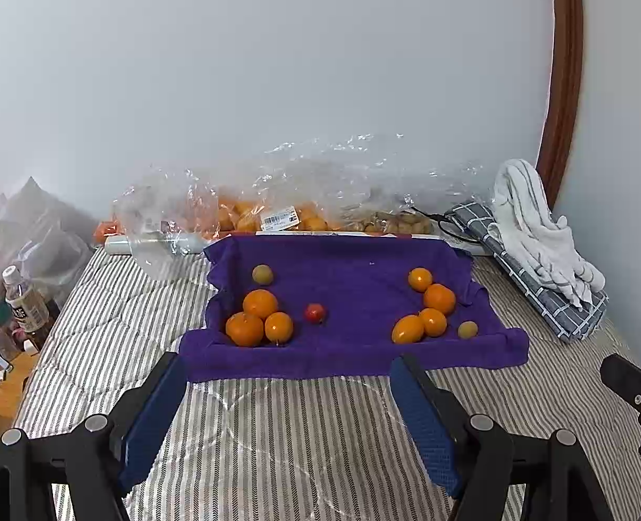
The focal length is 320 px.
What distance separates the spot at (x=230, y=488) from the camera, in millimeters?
About 208 millimeters.
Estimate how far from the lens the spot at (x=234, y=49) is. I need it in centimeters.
About 44.1 centimeters.
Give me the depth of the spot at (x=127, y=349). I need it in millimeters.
About 310 millimeters.
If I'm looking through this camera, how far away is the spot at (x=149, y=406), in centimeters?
About 7.3 centimeters.
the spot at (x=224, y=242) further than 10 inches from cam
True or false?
True.
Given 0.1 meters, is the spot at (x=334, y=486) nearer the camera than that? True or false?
False.
